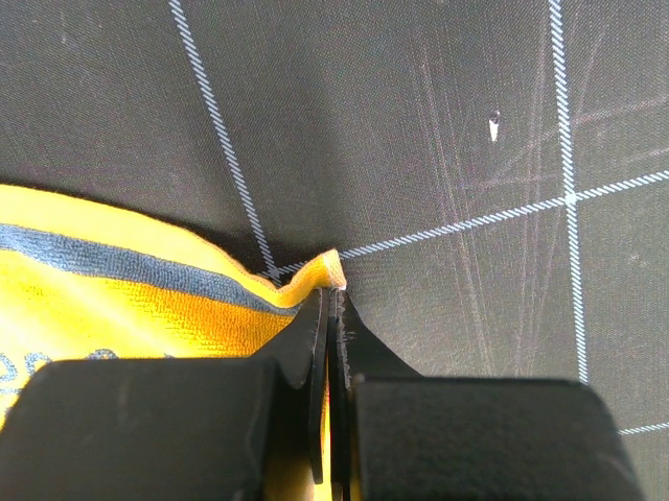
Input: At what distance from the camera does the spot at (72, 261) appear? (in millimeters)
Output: I'd say 145 mm.
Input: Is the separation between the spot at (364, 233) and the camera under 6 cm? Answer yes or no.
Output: no
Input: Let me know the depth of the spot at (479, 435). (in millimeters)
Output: About 31 mm from the camera.
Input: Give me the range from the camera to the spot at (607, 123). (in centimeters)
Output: Maybe 12.5 cm.
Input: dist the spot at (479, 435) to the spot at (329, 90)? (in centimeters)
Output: They're about 11.5 cm apart.
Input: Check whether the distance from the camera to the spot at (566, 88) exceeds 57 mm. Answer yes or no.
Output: yes
